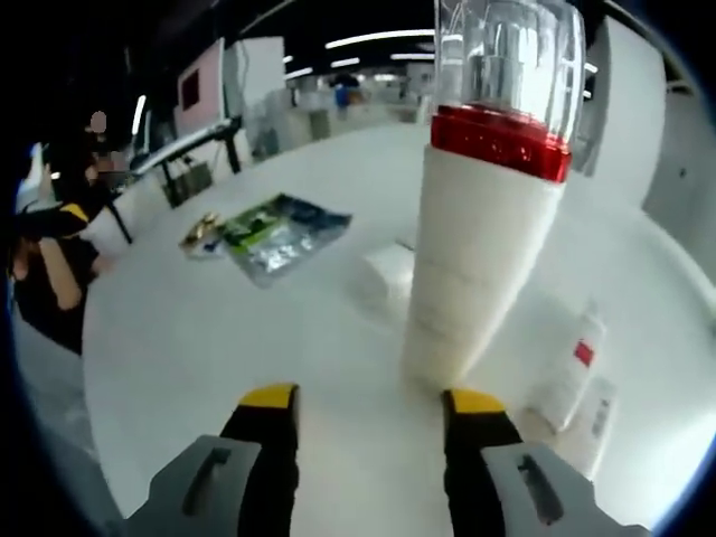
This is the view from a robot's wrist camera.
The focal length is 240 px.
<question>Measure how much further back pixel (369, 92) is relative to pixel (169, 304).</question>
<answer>Approximately 2.161 m</answer>
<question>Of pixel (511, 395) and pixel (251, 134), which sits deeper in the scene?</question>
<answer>Pixel (251, 134)</answer>
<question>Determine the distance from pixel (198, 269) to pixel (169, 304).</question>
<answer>Approximately 0.053 m</answer>
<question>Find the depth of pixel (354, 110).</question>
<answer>Approximately 2.099 m</answer>
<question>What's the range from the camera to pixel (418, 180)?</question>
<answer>Approximately 0.340 m</answer>
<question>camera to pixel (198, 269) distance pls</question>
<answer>Approximately 0.207 m</answer>
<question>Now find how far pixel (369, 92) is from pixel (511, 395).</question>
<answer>Approximately 3.309 m</answer>
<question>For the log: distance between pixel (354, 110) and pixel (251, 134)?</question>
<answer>Approximately 2.014 m</answer>
